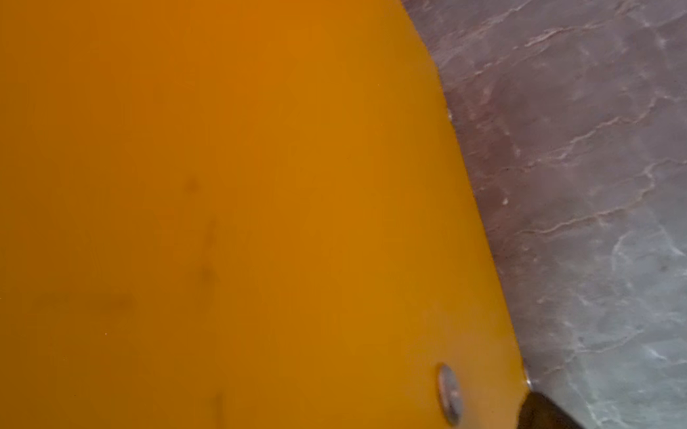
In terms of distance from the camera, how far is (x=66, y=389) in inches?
1.55

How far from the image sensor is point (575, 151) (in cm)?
22.9

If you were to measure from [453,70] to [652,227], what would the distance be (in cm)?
12.3

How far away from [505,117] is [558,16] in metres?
0.06

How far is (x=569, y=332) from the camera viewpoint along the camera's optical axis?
0.21m

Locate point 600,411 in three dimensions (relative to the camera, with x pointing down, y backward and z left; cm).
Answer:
(7.5, -20.4, -10.4)

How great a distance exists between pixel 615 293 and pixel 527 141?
77 mm

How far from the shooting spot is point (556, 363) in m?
0.21

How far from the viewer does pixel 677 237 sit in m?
0.20

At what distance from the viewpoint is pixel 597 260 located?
0.706ft

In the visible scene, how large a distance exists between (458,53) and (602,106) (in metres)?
0.08

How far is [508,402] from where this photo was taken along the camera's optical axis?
158mm

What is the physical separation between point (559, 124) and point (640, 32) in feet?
0.18

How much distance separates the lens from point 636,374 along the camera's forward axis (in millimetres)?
201

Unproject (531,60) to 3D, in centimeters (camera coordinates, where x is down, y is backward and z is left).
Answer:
(-7.9, -24.8, -10.1)

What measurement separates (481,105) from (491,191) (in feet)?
0.16

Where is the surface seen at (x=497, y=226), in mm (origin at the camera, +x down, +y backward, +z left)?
(4, -236, -76)

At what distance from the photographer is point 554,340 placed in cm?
21.6
